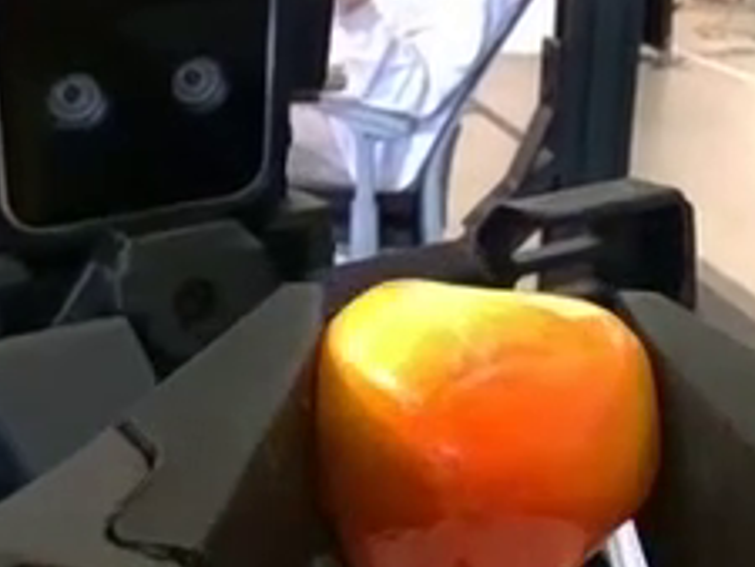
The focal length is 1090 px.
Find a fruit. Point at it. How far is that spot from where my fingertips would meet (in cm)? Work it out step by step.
Where the fingertips would meet: pixel (477, 361), depth ≈ 11.0 cm
Fruit: pixel (474, 464), depth ≈ 8.4 cm
Forward = object depth - fingertip depth = 8.4 - 11.0 = -2.6 cm
Right of the fingertips ≈ -0.2 cm
Down from the fingertips ≈ 0.4 cm
Distance = √(forward² + right² + down²) = √((-2.6)² + (-0.2)² + 0.4²) = 2.6 cm
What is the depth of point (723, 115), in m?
5.028
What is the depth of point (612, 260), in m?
0.205
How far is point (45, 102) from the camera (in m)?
0.166
